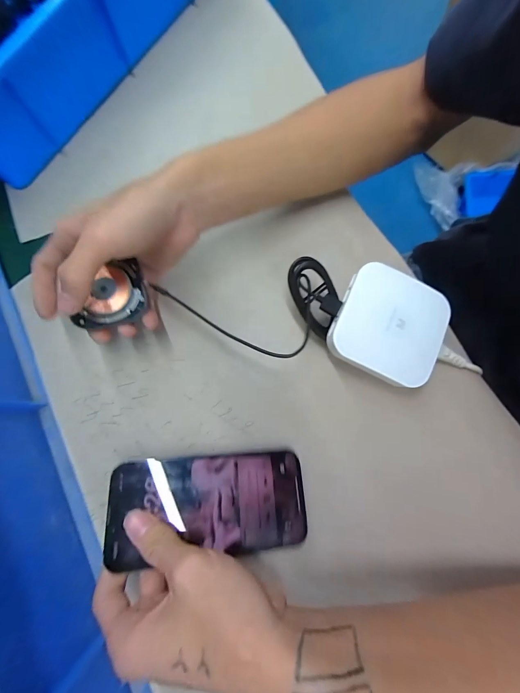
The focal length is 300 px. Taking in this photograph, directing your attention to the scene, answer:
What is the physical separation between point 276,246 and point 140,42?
0.990ft

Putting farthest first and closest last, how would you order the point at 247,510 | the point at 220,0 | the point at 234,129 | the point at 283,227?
the point at 234,129 → the point at 220,0 → the point at 283,227 → the point at 247,510

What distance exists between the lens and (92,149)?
14.19 inches

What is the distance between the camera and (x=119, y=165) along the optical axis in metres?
0.391

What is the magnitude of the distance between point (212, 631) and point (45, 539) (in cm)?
15.1

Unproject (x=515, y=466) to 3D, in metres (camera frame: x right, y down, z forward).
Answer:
(0.212, 0.100, 0.249)

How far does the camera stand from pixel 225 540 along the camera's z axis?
0.219 meters

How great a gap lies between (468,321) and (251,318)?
0.279 metres

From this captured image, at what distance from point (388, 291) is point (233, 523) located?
22.3 cm

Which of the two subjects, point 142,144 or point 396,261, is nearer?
point 396,261

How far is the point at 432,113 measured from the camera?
0.846 ft

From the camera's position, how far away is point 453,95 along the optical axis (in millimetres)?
233

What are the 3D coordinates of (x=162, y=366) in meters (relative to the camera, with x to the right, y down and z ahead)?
(-0.091, 0.019, 0.280)

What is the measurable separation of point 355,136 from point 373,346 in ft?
0.598

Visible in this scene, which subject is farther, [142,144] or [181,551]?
[142,144]

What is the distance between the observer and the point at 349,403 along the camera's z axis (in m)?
0.276

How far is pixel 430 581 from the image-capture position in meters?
0.232

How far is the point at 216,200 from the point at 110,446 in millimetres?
228

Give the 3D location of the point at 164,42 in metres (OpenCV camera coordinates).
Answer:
(-0.119, -0.381, 0.376)

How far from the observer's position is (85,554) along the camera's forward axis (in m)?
0.237

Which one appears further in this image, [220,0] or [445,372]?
[220,0]

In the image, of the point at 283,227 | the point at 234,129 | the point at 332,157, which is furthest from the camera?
the point at 234,129

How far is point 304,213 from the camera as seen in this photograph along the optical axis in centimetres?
30.9
